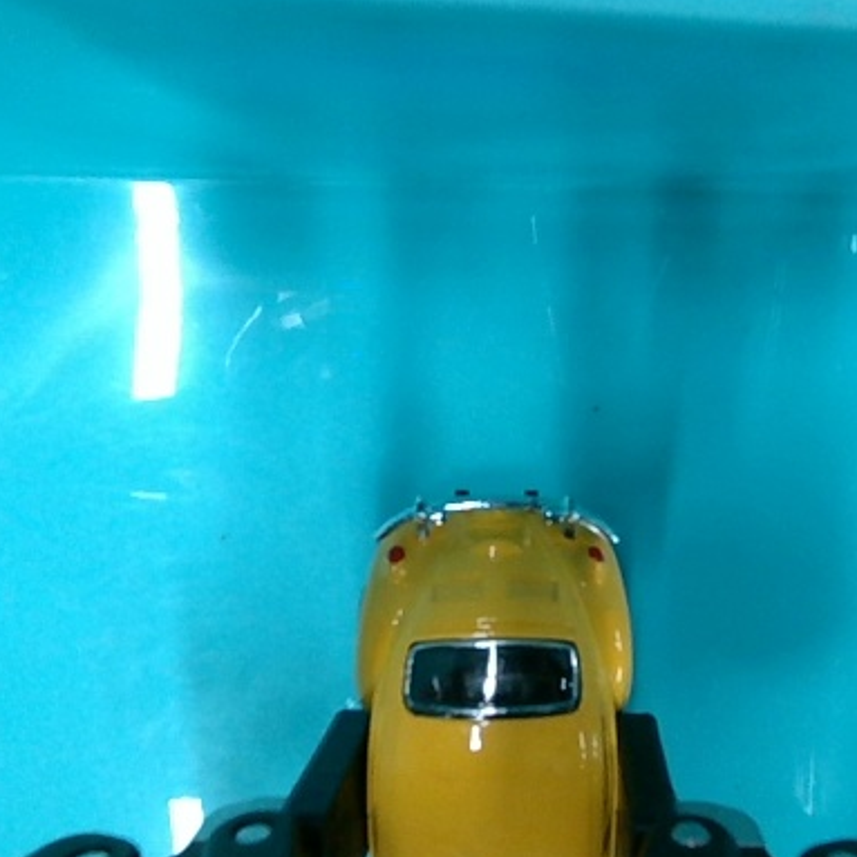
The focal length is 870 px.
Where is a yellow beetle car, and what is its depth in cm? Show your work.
Position in the image: (493, 645)
Edges: (372, 727), (616, 727)
Apparent span = 616 - 372 = 244 px
True span ≈ 3.9 cm
Distance from the camera = focal length · true span / apparent span = 870 · 3.9 / 244 = 13.9 cm
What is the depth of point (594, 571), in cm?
15.9
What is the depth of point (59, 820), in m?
0.177
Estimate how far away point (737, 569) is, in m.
0.189
